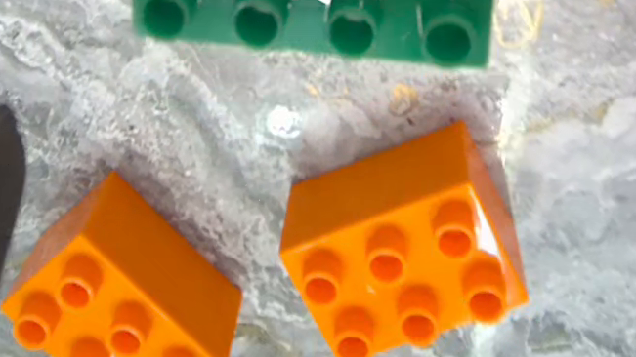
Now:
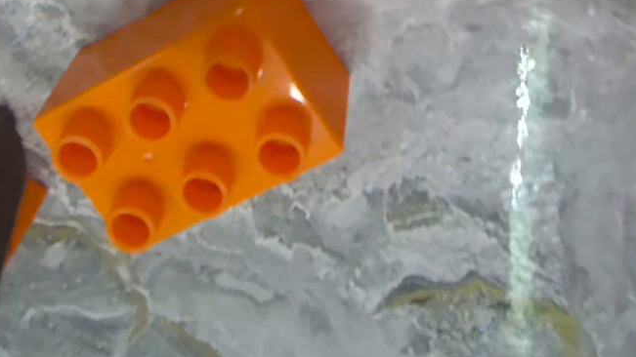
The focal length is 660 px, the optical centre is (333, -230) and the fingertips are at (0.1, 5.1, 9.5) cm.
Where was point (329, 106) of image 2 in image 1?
[516, 262]
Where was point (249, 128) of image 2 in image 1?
[456, 276]
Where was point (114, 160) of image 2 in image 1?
[345, 291]
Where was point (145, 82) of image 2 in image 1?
[378, 233]
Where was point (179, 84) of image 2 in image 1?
[406, 238]
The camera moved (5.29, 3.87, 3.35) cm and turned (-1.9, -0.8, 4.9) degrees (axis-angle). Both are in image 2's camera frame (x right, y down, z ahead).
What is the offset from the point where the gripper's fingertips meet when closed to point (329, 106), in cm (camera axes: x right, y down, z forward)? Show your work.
In image 1: (516, 262)
Lens distortion: small
Corrected for the turn = (516, 262) rotated by (1.9, 0.8, -4.9) degrees = (561, 214)
Shift in x = 561 - 329 = 232 px
Pixels from centre = 561 - 333 = 228 px
Depth = (focal length * move right - pixels from centre * move ahead) / shift = (660 * 5.29 - 228 * 3.35) / 232 = (3491.4 - 763.8) / 232 = 2727.6 / 232 = 11.8 cm
Right of the camera: about -0.1 cm
Down from the camera: about 5.6 cm
From the fingertips = (right, down, depth) - fingertips = (-0.1, 5.6, 11.8) - (0.1, 5.1, 9.5) = (-0.2, 0.5, 2.3) cm
Between the fingers? no
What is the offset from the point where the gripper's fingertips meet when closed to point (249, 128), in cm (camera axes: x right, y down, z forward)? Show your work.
In image 1: (456, 276)
Lens distortion: small
Corrected for the turn = (456, 276) rotated by (1.9, 0.8, -4.9) degrees = (503, 231)
Shift in x = 503 - 249 = 254 px
Pixels from centre = 503 - 333 = 170 px
Depth = (focal length * move right - pixels from centre * move ahead) / shift = (660 * 5.29 - 170 * 3.35) / 254 = (3491.4 - 569.5) / 254 = 2921.9 / 254 = 11.5 cm
Right of the camera: about -1.5 cm
Down from the camera: about 5.8 cm
From the fingertips = (right, down, depth) - fingertips = (-1.5, 5.8, 11.5) - (0.1, 5.1, 9.5) = (-1.6, 0.7, 2.0) cm
Between the fingers? maybe
